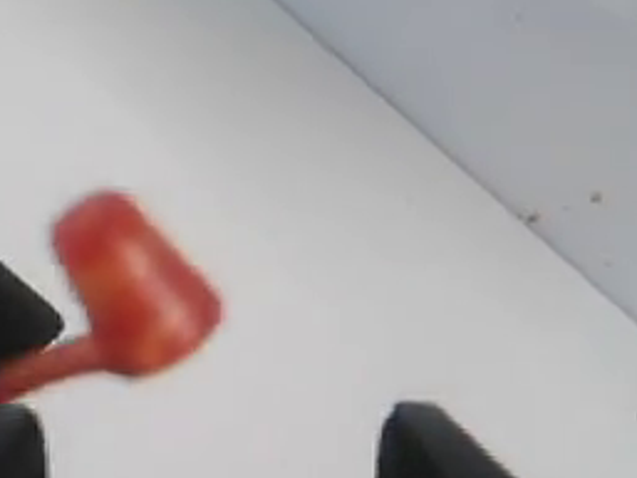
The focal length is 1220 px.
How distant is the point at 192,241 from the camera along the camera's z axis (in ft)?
1.28

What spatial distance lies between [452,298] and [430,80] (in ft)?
0.28

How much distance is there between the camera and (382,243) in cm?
42.4

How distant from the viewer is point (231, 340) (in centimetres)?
37.4

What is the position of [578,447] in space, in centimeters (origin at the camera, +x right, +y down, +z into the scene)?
(8.2, 6.6, 40.1)

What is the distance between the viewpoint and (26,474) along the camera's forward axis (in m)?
0.10

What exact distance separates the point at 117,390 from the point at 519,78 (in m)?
0.18

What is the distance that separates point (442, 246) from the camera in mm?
435

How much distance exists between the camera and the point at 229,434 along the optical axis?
0.35 meters

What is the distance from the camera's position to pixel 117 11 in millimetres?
445

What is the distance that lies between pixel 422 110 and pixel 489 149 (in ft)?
0.10

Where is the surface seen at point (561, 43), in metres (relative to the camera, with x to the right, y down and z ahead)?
(0.079, -0.064, 0.411)

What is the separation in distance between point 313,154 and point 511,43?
78mm

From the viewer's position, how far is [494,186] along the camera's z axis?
0.46 meters

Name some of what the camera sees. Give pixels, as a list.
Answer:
- small red cap [137, 278]
